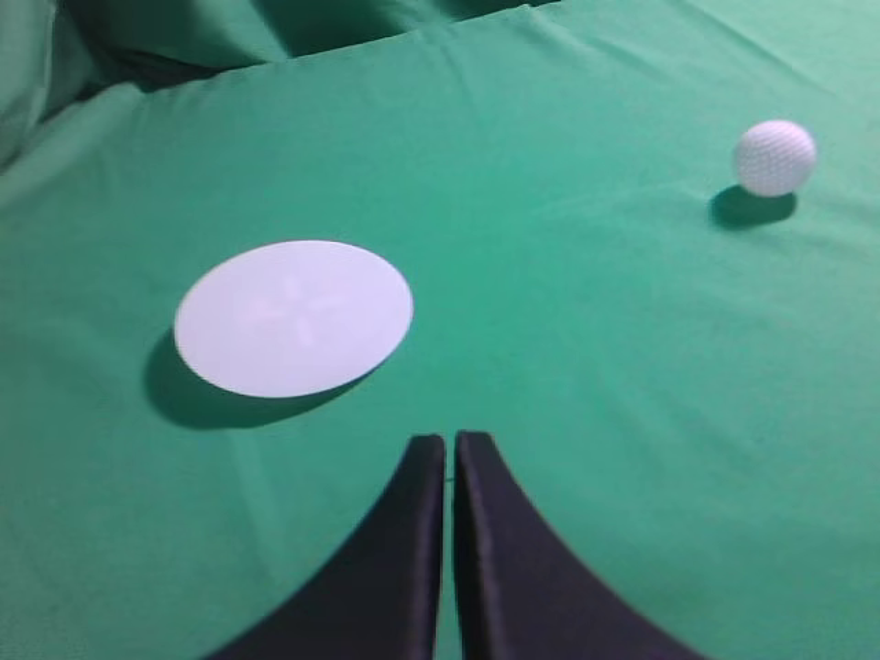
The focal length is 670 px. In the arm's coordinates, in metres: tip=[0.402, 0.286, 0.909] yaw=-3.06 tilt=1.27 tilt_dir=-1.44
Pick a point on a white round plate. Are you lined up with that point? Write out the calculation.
White round plate: pixel (297, 316)
Where the gripper would land if lowered vertically: below the image
Error right in the image ≈ -0.096 m
Error up in the image ≈ 0.196 m
Image right, in the arm's axes = (cos(yaw), sin(yaw)) = (cos(-3.06), sin(-3.06)) = (-0.997, -0.082)
Image up, in the arm's axes = (-sin(yaw), cos(yaw)) = (0.082, -0.997)
Move = error right * image right + error up * image up = -0.096 * (-0.997, -0.082) + 0.196 * (0.082, -0.997) = (0.112, -0.188) m
New position = tip + move = (0.402, 0.286) + (0.112, -0.188) = (0.514, 0.098) m
Distance to move = sqrt(0.112^2 + (-0.188)^2) = 0.219 m
Lined up (within 0.02 m)? 0.219 >= 0.02, so no
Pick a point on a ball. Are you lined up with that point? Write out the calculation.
Ball: pixel (774, 157)
Where the gripper would land if lowered vertically: below the image
Error right in the image ≈ 0.158 m
Error up in the image ≈ 0.253 m
Image right, in the arm's axes = (cos(yaw), sin(yaw)) = (cos(-3.06), sin(-3.06)) = (-0.997, -0.082)
Image up, in the arm's axes = (-sin(yaw), cos(yaw)) = (0.082, -0.997)
Move = error right * image right + error up * image up = 0.158 * (-0.997, -0.082) + 0.253 * (0.082, -0.997) = (-0.137, -0.265) m
New position = tip + move = (0.402, 0.286) + (-0.137, -0.265) = (0.265, 0.021) m
Distance to move = sqrt((-0.137)^2 + (-0.265)^2) = 0.298 m
Lined up (within 0.02 m)? 0.298 >= 0.02, so no
